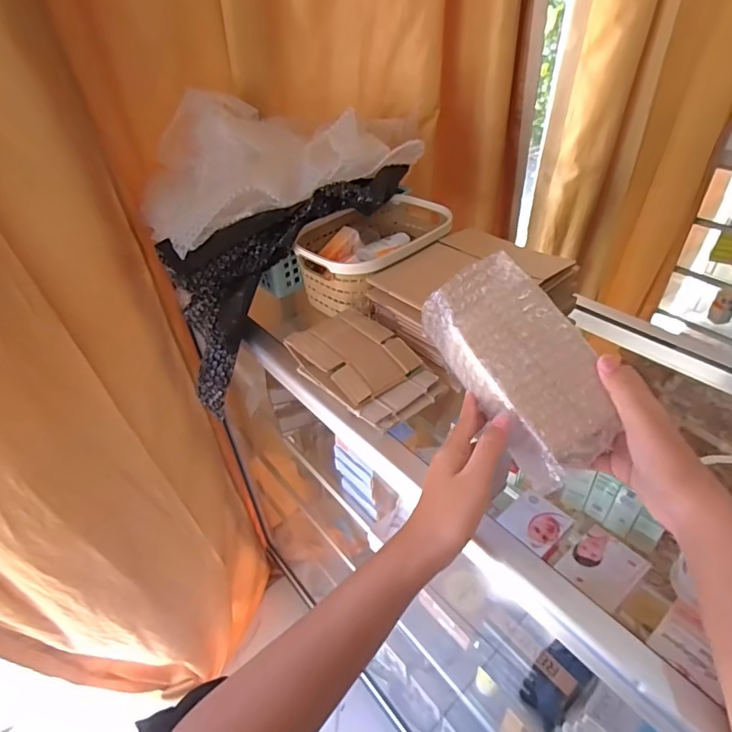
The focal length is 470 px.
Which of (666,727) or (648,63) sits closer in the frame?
(666,727)

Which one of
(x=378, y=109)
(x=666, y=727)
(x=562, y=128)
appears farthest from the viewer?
(x=562, y=128)

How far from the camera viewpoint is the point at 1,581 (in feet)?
2.330

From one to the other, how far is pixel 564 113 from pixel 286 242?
83.2 cm

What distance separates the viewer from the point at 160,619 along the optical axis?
37.60 inches

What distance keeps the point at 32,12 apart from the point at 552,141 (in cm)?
103.6

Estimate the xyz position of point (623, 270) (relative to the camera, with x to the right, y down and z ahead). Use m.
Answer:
(0.820, -0.306, 1.516)

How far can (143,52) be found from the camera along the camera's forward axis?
62.4 cm

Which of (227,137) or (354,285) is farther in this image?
(227,137)

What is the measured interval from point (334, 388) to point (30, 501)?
0.468 meters

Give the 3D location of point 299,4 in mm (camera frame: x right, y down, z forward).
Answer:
(-105, -565, 724)

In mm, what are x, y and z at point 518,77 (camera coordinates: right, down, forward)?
(266, -505, 824)

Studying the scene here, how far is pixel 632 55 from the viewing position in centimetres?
96.2

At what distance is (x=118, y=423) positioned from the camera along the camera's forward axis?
694 mm

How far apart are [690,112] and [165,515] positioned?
155.7 cm

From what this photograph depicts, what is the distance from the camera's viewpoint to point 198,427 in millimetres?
880

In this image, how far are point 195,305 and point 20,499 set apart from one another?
0.348 meters

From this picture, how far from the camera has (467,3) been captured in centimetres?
76.2

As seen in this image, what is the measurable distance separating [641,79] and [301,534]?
1.384 meters

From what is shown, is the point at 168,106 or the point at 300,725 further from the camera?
the point at 168,106

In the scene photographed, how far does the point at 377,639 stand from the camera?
34.5 centimetres

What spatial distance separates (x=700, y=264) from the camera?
1887mm

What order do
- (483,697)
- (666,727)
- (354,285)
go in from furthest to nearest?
(483,697) > (354,285) > (666,727)
